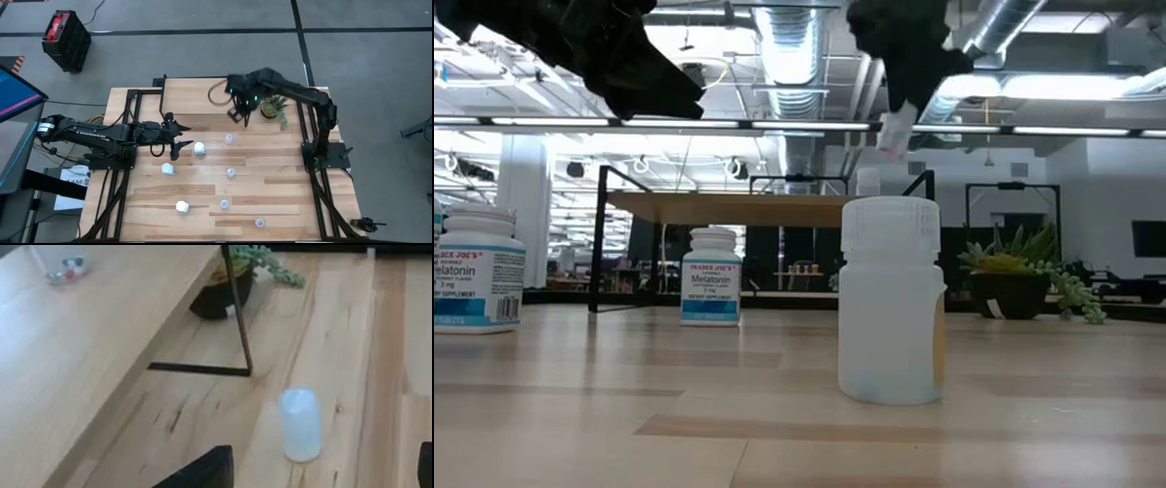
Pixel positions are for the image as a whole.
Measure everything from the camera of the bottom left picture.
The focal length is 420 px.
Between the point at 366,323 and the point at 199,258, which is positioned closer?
the point at 199,258

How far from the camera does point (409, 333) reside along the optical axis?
452 mm

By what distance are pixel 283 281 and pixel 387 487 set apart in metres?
0.356

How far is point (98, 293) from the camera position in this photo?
32.6 cm

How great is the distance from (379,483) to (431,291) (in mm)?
306

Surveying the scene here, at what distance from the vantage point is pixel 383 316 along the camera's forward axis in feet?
1.598

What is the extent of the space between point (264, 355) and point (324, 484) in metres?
0.186

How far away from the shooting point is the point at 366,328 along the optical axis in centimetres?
47.6

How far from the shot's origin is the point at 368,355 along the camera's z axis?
439mm

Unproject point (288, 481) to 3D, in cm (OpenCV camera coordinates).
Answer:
(6.1, 9.6, 33.8)

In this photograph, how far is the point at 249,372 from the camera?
17.74 inches

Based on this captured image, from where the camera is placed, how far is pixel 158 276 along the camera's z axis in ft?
1.084

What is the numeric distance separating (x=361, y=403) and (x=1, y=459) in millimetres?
297

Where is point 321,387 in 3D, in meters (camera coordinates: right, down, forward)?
(0.109, 0.021, 0.415)

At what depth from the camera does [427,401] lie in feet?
1.218

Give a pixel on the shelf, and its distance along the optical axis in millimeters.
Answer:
(39, 361), 272 millimeters

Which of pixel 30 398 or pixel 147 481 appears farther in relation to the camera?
pixel 147 481

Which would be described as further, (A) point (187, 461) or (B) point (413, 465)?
(A) point (187, 461)
